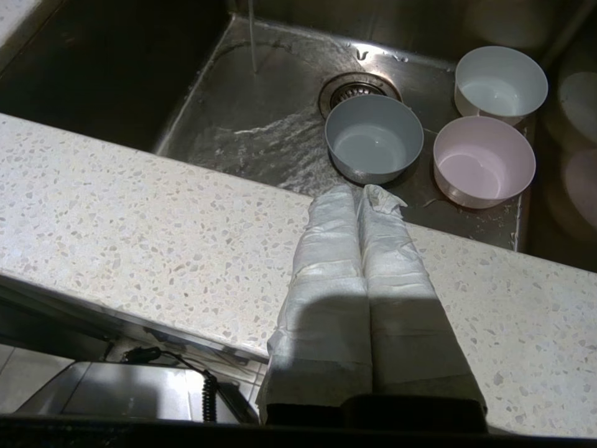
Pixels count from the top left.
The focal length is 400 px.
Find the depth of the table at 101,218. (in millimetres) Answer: Close to 242 mm.
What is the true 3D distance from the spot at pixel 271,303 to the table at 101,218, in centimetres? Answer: approx 11.4 cm
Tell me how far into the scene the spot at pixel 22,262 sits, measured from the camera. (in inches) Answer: The spot at pixel 22,262 sits about 9.2 in away.
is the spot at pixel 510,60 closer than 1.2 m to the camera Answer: Yep.
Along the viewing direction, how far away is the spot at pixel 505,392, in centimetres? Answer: It's 19.9 cm away.
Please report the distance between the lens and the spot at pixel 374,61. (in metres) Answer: That's 0.606 m.
